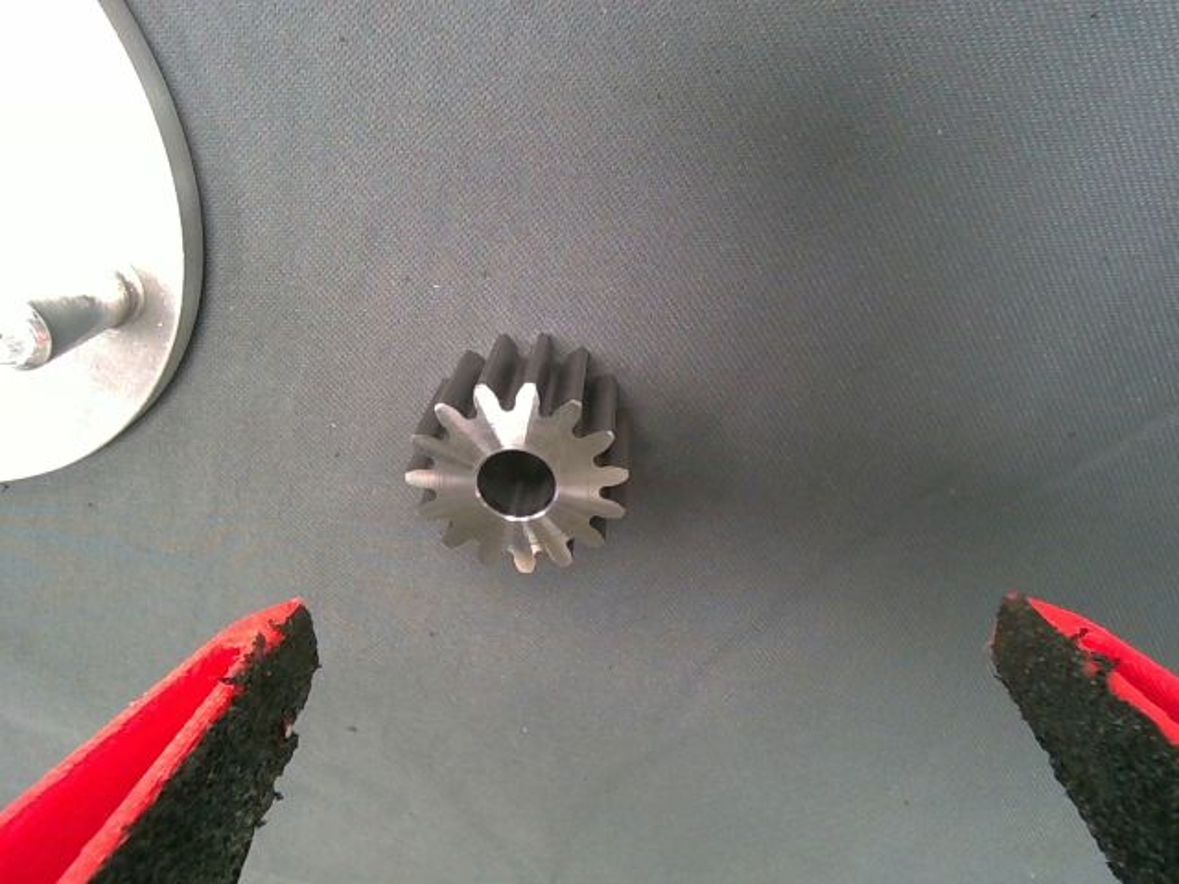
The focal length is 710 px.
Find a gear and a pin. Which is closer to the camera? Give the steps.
Gear: at (520, 474), depth ~ 14.1 cm
Pin: at (65, 323), depth ~ 11.8 cm
Comparison: 11.8 < 14.1
Answer: pin
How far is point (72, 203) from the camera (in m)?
0.13
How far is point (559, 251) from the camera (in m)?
0.14
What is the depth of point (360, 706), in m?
0.20
